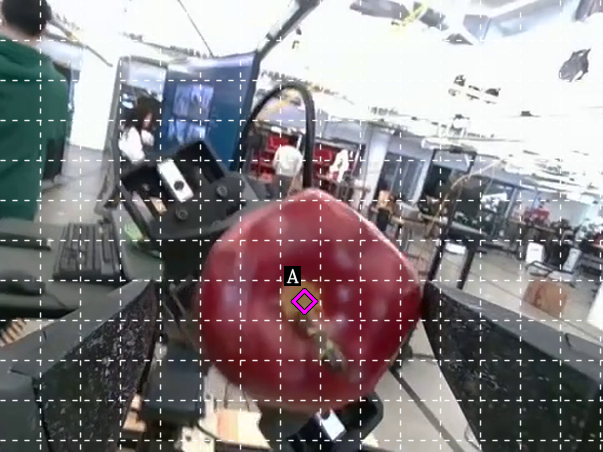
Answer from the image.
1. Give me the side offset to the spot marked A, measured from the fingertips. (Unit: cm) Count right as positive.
0.3
